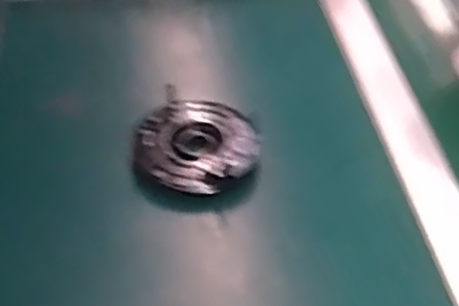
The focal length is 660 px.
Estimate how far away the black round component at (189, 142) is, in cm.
55.2
